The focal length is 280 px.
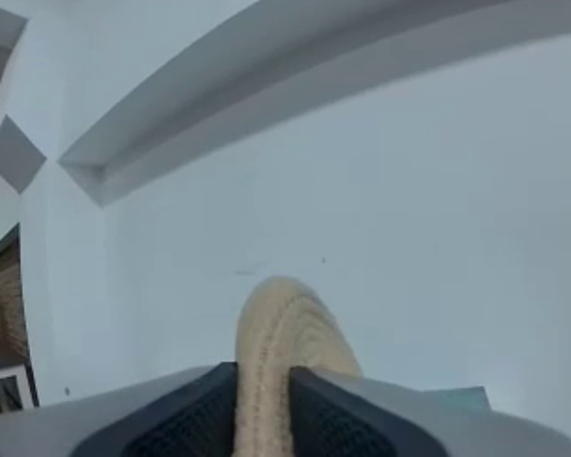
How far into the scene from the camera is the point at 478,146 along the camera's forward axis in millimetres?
406

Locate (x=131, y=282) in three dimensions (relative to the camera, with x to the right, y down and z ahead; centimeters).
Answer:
(-46.4, 16.5, 77.0)

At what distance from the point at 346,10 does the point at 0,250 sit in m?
2.631

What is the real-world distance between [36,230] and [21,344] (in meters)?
1.548

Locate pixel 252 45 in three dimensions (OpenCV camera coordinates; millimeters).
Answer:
(-63, -383, 525)

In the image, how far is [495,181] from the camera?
393 millimetres

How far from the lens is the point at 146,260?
0.740 m

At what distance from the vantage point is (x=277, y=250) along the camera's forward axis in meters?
0.557

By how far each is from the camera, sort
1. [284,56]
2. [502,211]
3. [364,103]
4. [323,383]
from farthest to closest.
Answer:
[284,56], [364,103], [502,211], [323,383]

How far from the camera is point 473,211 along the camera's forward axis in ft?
1.336

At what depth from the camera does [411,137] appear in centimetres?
45.5

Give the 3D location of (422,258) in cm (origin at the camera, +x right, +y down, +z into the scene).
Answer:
(22.4, 4.8, 43.9)

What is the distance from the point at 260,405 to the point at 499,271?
44.5 centimetres

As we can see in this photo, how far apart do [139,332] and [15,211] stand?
3.833 ft

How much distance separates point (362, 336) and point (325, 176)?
0.298 m

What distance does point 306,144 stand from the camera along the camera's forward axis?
0.541 m

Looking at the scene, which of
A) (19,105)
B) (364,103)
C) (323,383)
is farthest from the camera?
(19,105)

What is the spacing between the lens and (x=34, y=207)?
78.3cm

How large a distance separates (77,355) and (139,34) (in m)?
0.944

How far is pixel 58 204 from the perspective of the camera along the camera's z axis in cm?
74.8

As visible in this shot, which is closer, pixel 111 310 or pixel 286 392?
pixel 286 392

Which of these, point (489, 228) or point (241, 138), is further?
point (241, 138)

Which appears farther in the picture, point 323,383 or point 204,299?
point 204,299
